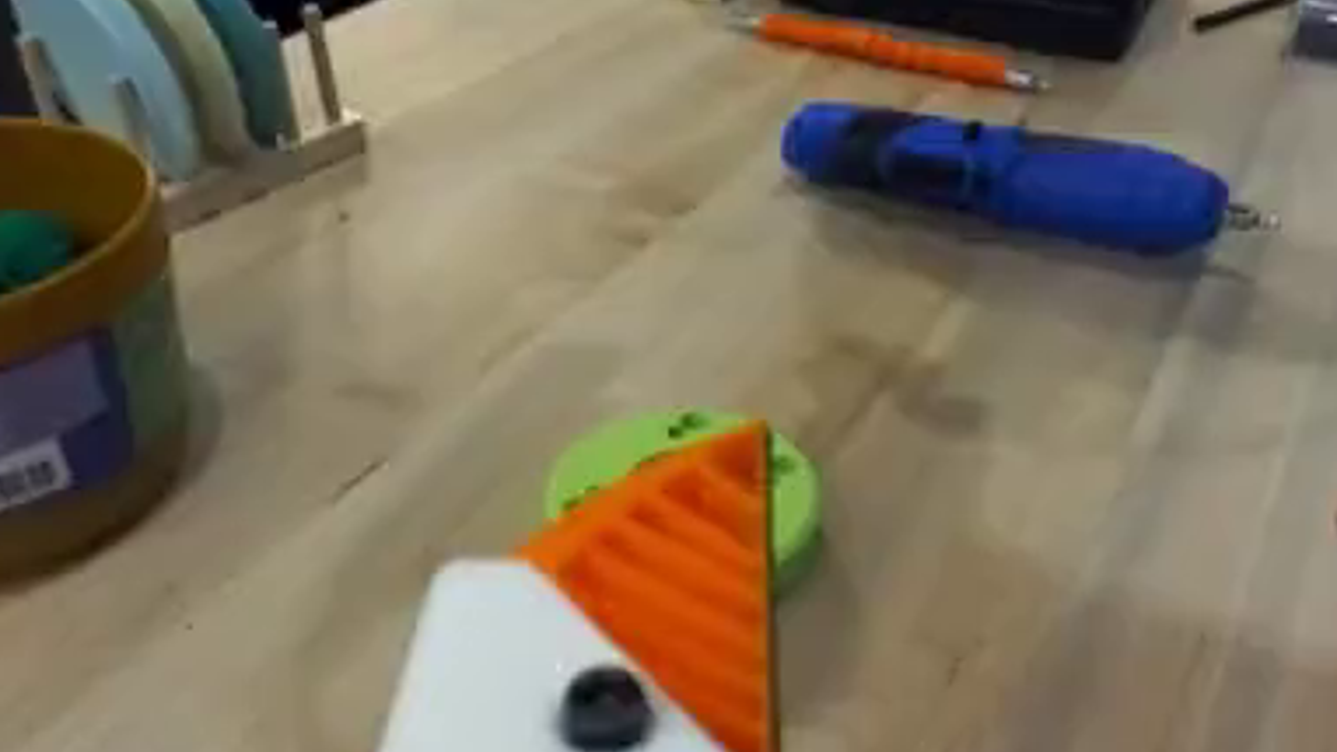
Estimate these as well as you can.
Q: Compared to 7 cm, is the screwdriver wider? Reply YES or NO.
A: NO
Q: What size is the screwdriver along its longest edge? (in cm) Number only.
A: 20.8
